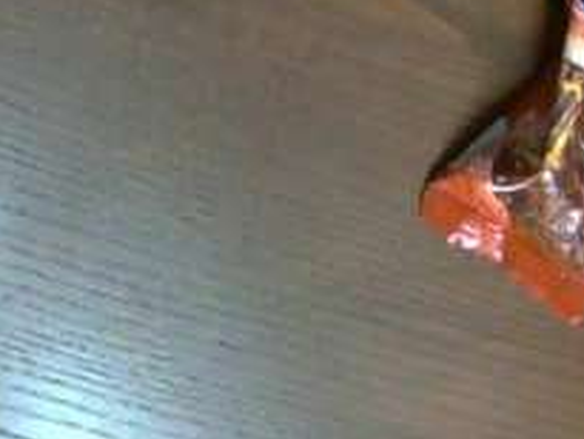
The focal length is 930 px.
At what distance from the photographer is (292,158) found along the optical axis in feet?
0.80

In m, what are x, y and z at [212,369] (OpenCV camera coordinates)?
(-0.022, 0.040, 0.260)

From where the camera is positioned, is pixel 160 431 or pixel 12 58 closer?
pixel 12 58

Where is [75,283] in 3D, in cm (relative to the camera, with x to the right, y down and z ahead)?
(-5.6, 1.6, 24.6)

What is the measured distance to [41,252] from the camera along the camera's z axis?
241 mm

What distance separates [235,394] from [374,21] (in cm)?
10.9

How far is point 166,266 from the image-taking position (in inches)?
9.77

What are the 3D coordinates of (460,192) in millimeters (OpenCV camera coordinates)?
(44, -7, 242)

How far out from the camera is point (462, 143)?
0.821 feet

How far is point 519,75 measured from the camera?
0.25 m

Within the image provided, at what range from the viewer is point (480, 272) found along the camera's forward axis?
26.4 centimetres

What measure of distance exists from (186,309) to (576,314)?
10.2cm

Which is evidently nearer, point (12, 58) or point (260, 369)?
point (12, 58)

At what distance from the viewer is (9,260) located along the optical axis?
9.48 inches

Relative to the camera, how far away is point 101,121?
0.23 metres

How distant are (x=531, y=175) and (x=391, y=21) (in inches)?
2.13

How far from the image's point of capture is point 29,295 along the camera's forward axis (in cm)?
24.4

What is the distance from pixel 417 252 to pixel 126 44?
0.318 ft

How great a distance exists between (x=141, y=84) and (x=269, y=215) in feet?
0.16

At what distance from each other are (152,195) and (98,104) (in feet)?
0.09
